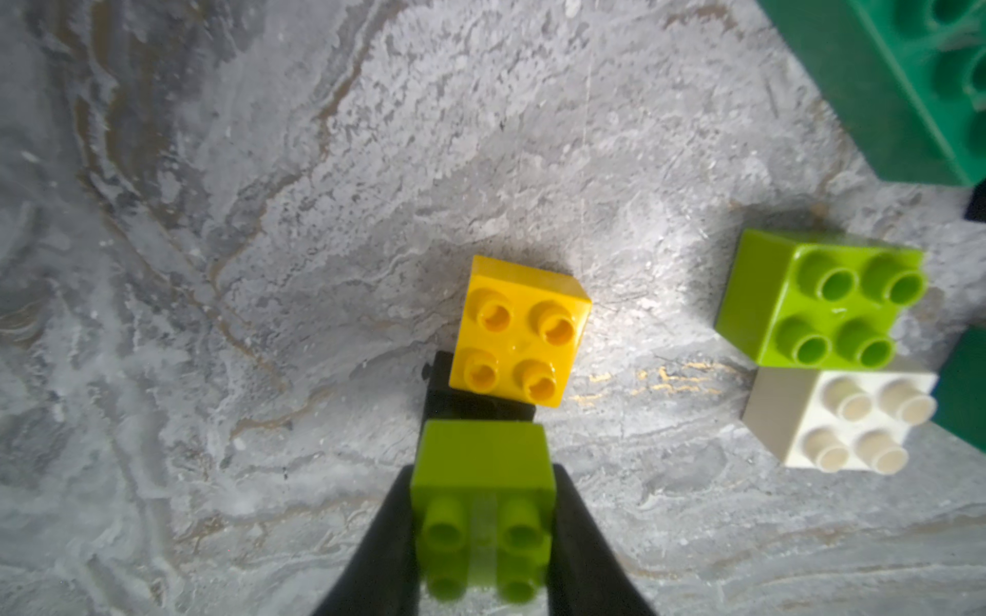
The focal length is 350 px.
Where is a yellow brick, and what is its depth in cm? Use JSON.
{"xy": [520, 330], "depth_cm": 8.6}
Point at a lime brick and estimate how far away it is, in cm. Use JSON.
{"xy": [484, 469], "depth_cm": 7.6}
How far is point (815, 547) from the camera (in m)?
0.144
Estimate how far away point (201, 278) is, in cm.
10.7
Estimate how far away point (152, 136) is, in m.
0.094
